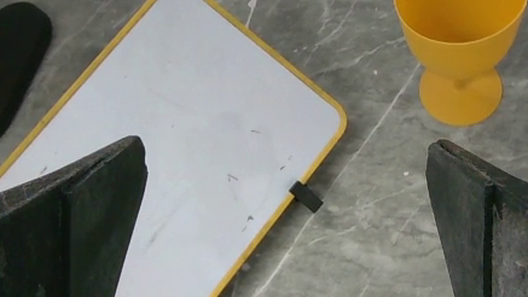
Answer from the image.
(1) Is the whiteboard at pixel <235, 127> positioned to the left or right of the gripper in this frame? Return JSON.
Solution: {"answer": "left"}
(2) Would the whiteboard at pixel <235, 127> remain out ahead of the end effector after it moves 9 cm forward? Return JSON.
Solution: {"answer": true}
